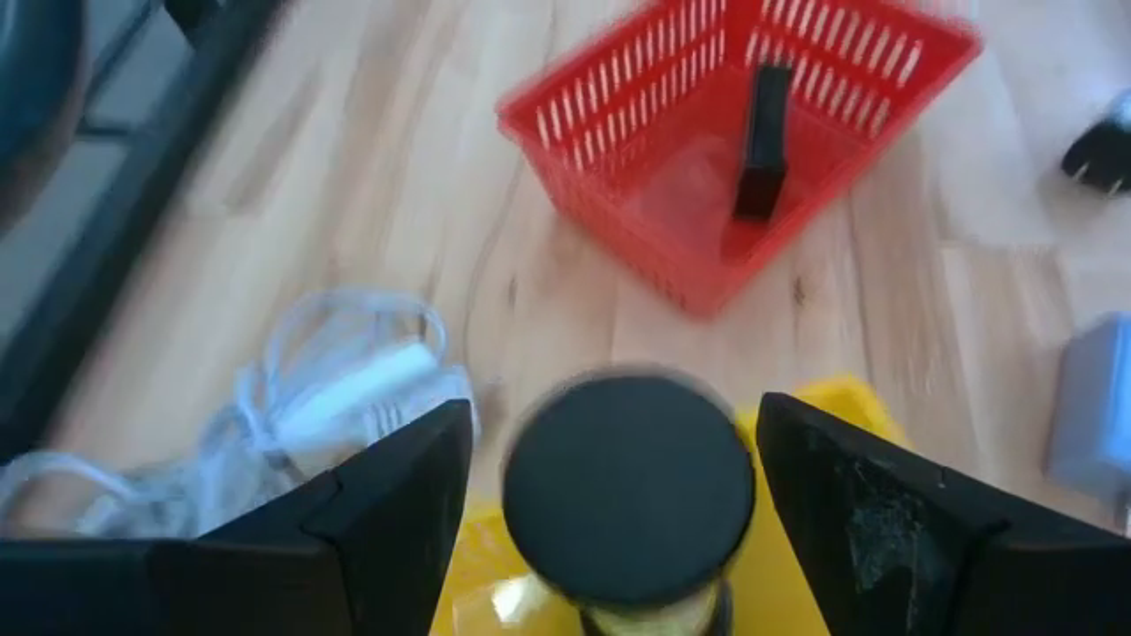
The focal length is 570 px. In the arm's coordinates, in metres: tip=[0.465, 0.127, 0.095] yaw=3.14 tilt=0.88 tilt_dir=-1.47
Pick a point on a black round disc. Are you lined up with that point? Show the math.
Black round disc: pixel (630, 469)
Going straight down, the gripper lands at: (622, 423)
Offset right in the picture ≈ 0.001 m
Offset up in the picture ≈ -0.009 m
Picture right, in the arm's axes = (cos(yaw), sin(yaw)) = (cos(3.14), sin(3.14)) = (-1.000, 0.002)
Picture up, in the arm's axes = (-sin(yaw), cos(yaw)) = (-0.002, -1.000)
Move = offset right × picture right + offset up × picture up = 0.001 × (-1.000, 0.002) + (-0.009) × (-0.002, -1.000) = (-0.001, 0.009) m
Target = tip + move = (0.465, 0.127) + (-0.001, 0.009) = (0.464, 0.136) m
Distance to move = √((-0.001)² + 0.009²) = 0.009 m
Lined up (within 0.02 m)? 0.009 < 0.02, so yes
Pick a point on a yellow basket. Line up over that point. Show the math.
Yellow basket: pixel (497, 601)
Going straight down, the gripper lands at: (622, 423)
Offset right in the picture ≈ -0.045 m
Offset up in the picture ≈ -0.023 m
Picture right, in the arm's axes = (cos(yaw), sin(yaw)) = (cos(3.14), sin(3.14)) = (-1.000, 0.002)
Picture up, in the arm's axes = (-sin(yaw), cos(yaw)) = (-0.002, -1.000)
Move = offset right × picture right + offset up × picture up = -0.045 × (-1.000, 0.002) + (-0.023) × (-0.002, -1.000) = (0.045, 0.023) m
Target = tip + move = (0.465, 0.127) + (0.045, 0.023) = (0.510, 0.150) m
Distance to move = √(0.045² + 0.023²) = 0.051 m
Lined up before the move (within 0.02 m)? 0.051 ≥ 0.02, so no
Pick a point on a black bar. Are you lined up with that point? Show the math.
Black bar: pixel (57, 334)
Going straight down, the gripper lands at: (622, 423)
Offset right in the picture ≈ -0.235 m
Offset up in the picture ≈ 0.077 m
Picture right, in the arm's axes = (cos(yaw), sin(yaw)) = (cos(3.14), sin(3.14)) = (-1.000, 0.002)
Picture up, in the arm's axes = (-sin(yaw), cos(yaw)) = (-0.002, -1.000)
Move = offset right × picture right + offset up × picture up = -0.235 × (-1.000, 0.002) + 0.077 × (-0.002, -1.000) = (0.235, -0.077) m
Target = tip + move = (0.465, 0.127) + (0.235, -0.077) = (0.700, 0.050) m
Distance to move = √(0.235² + (-0.077)²) = 0.247 m
Lined up (within 0.02 m)? 0.247 ≥ 0.02, so no
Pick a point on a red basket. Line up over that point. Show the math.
Red basket: pixel (626, 122)
Going straight down, the gripper lands at: (622, 423)
Offset right in the picture ≈ 0.007 m
Offset up in the picture ≈ 0.173 m
Picture right, in the arm's axes = (cos(yaw), sin(yaw)) = (cos(3.14), sin(3.14)) = (-1.000, 0.002)
Picture up, in the arm's axes = (-sin(yaw), cos(yaw)) = (-0.002, -1.000)
Move = offset right × picture right + offset up × picture up = 0.007 × (-1.000, 0.002) + 0.173 × (-0.002, -1.000) = (-0.007, -0.173) m
Target = tip + move = (0.465, 0.127) + (-0.007, -0.173) = (0.458, -0.046) m
Distance to move = √((-0.007)² + (-0.173)²) = 0.173 m
Lined up before the move (within 0.02 m)? 0.173 ≥ 0.02, so no
